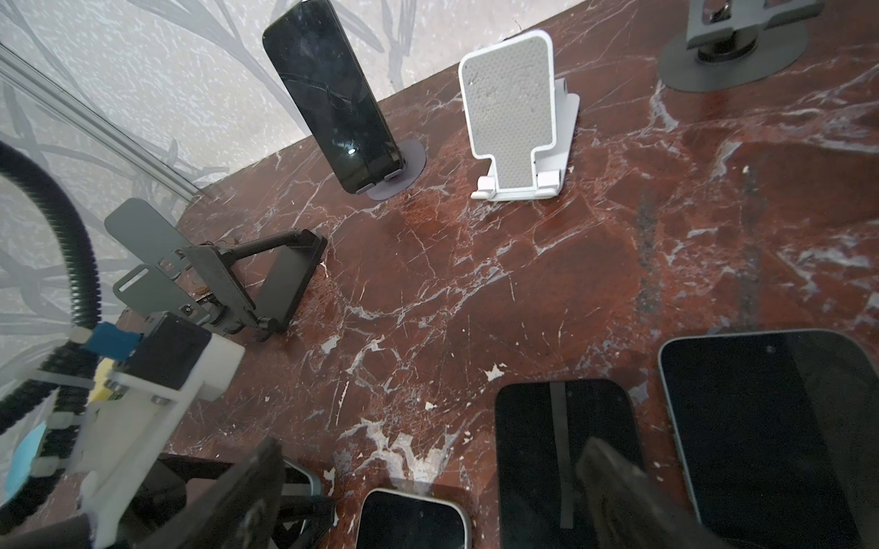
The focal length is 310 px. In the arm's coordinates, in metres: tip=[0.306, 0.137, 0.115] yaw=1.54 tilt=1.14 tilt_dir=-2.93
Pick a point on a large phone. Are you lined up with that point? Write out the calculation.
Large phone: at (770, 428)
Where the gripper would land if lowered vertically: (511, 477)
Error right in the image ≈ 0.113 m
Error up in the image ≈ 0.012 m
Image right, in the arm's axes = (cos(yaw), sin(yaw)) = (cos(1.54), sin(1.54)) = (0.031, 1.000)
Image up, in the arm's axes = (-sin(yaw), cos(yaw)) = (-1.000, 0.031)
Move = error right * image right + error up * image up = 0.113 * (0.031, 1.000) + 0.012 * (-1.000, 0.031) = (-0.008, 0.113) m
Target = tip + move = (0.306, 0.137) + (-0.008, 0.113) = (0.298, 0.250) m
Length of the move = sqrt((-0.008)^2 + 0.113^2) = 0.113 m
Lined up (within 0.02 m)? 0.113 >= 0.02, so no
